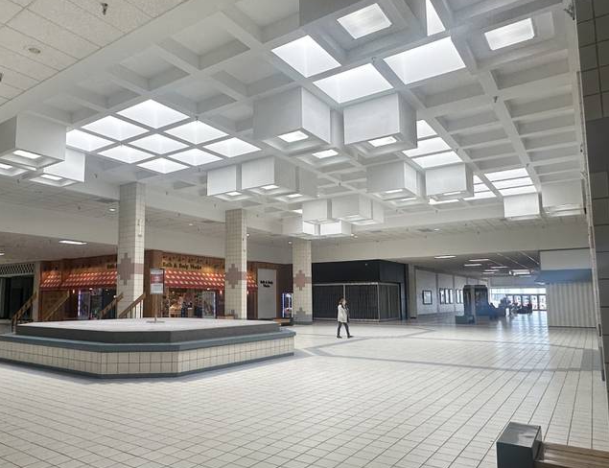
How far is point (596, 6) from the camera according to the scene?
3251mm

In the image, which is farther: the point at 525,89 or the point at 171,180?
the point at 171,180

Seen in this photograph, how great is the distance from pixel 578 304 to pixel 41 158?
72.0 feet

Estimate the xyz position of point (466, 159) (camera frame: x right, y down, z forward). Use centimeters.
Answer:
(427, -197, 1252)

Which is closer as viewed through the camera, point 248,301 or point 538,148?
point 538,148

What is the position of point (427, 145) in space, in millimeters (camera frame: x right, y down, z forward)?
(3010, -2189, 11592)

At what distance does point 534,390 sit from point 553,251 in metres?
16.6

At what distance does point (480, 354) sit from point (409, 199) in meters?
5.18

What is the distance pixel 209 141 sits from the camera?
10.7 metres

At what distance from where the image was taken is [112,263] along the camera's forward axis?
74.2 feet

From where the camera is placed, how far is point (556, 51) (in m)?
7.41

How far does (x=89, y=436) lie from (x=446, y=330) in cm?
1706

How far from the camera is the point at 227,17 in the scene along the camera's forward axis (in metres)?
6.11

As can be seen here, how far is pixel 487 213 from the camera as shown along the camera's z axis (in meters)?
19.2

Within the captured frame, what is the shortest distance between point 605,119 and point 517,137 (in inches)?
333

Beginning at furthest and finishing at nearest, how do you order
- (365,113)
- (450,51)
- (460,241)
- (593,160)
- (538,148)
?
1. (460,241)
2. (538,148)
3. (365,113)
4. (450,51)
5. (593,160)

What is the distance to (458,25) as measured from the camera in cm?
626

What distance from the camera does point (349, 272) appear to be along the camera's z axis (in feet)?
91.2

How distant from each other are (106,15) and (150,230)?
16.6 meters

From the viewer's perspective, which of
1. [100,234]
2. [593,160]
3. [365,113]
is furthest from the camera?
[100,234]

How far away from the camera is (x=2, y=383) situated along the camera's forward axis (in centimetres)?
711

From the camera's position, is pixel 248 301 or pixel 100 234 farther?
pixel 248 301

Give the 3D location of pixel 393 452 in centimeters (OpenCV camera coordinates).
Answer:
(80, 197, 419)
